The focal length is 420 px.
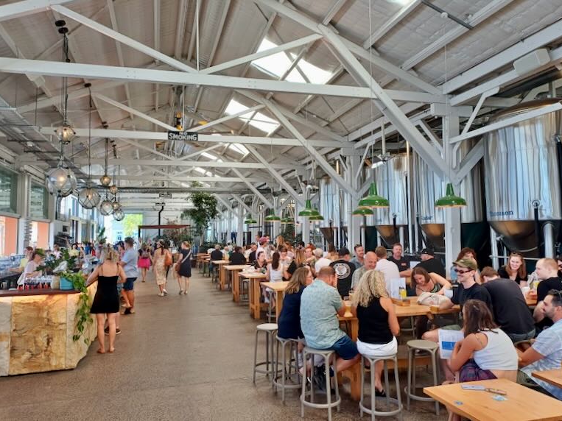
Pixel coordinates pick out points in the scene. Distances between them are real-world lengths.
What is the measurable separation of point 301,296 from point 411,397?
1.43 metres

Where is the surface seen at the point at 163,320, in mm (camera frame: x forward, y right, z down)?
(7986, -2205, 2074)

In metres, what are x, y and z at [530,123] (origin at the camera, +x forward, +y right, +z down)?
(6.28, 3.70, -1.29)

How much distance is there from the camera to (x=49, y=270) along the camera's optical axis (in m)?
5.82

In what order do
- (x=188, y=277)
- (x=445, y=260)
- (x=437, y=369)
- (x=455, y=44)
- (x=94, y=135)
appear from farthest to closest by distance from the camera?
1. (x=188, y=277)
2. (x=94, y=135)
3. (x=445, y=260)
4. (x=455, y=44)
5. (x=437, y=369)

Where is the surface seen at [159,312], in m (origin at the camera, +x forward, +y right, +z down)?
(8.86, -2.54, 2.13)

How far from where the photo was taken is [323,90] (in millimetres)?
6942

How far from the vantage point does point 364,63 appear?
26.0 ft

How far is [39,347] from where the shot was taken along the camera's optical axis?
502cm

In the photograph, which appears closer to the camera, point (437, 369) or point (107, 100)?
point (437, 369)

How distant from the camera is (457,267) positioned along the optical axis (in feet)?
13.6

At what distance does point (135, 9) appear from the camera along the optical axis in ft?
25.4

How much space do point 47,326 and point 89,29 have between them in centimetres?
512

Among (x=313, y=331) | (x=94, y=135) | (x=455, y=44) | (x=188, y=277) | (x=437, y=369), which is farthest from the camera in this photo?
(x=188, y=277)

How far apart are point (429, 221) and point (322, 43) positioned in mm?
3944

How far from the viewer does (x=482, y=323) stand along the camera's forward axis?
118 inches

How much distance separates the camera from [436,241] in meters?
8.26

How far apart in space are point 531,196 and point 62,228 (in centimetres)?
1836

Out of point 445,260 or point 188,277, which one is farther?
point 188,277

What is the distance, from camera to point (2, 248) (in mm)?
12446

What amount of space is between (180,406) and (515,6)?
6131mm

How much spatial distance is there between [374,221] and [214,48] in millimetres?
5487

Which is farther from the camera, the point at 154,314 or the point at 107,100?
the point at 107,100
